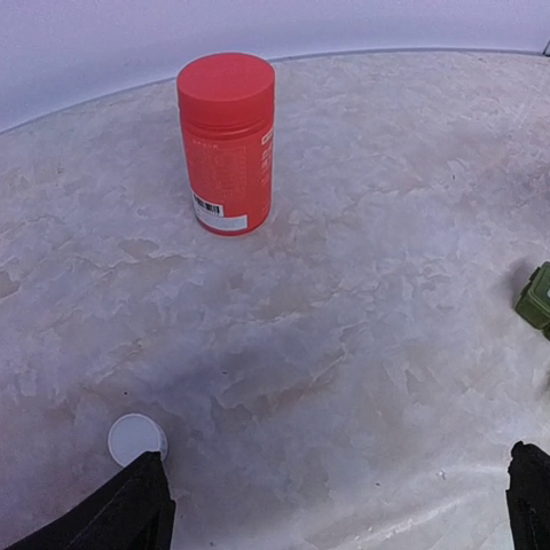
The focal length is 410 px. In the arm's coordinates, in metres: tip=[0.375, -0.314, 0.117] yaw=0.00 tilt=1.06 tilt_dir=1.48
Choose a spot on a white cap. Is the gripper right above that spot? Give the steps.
White cap: pixel (138, 438)
Where the gripper would land: (304, 496)
Gap right in the image ~ -0.085 m
Gap up in the image ~ 0.022 m
Image right, in the arm's axes = (cos(yaw), sin(yaw)) = (cos(0.00), sin(0.00)) = (1.000, 0.000)
Image up, in the arm's axes = (-sin(yaw), cos(yaw)) = (0.000, 1.000)
Move = gap right * image right + gap up * image up = -0.085 * (1.000, 0.000) + 0.022 * (0.000, 1.000) = (-0.085, 0.022) m
Goal = tip + move = (0.375, -0.314) + (-0.085, 0.022) = (0.290, -0.292) m
Length of the move = sqrt((-0.085)**2 + 0.022**2) = 0.088 m
Lined up (within 0.02 m)? 0.088 >= 0.02, so no
